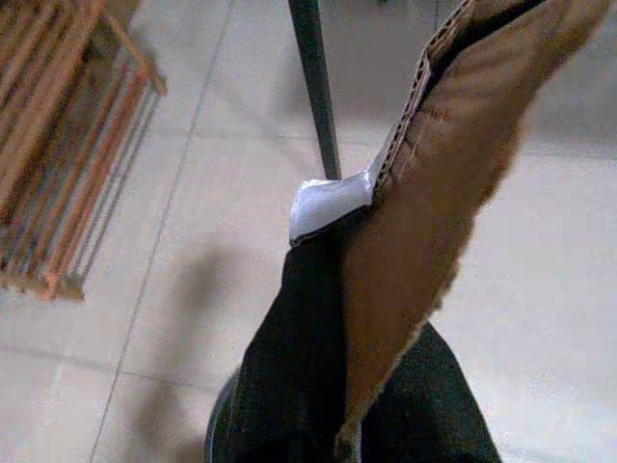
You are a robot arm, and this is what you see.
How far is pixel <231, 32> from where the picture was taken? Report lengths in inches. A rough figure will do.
Maybe 40 inches.

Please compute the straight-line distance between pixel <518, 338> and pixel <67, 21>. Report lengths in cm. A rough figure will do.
The distance is about 104 centimetres.

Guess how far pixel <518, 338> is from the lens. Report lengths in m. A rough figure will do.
Depth: 0.70 metres.

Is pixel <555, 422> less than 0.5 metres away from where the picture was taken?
No

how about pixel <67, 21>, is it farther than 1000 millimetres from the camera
No

